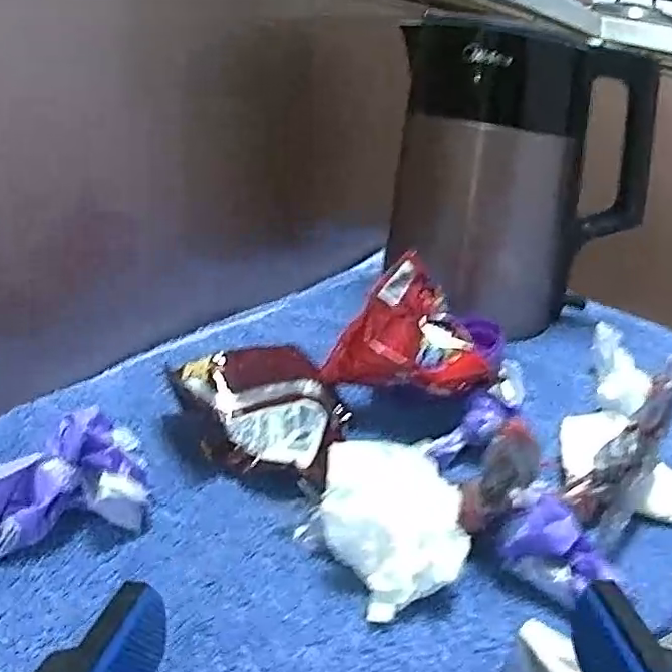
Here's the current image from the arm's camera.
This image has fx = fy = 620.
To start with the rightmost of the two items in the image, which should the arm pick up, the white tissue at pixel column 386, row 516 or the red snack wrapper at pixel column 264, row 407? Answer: the white tissue
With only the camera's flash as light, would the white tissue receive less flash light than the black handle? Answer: no
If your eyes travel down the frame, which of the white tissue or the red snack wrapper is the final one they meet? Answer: the white tissue
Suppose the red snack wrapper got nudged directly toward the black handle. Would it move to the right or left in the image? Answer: right
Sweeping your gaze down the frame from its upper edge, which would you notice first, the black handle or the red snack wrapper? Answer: the black handle
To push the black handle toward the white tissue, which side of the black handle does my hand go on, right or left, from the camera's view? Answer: right
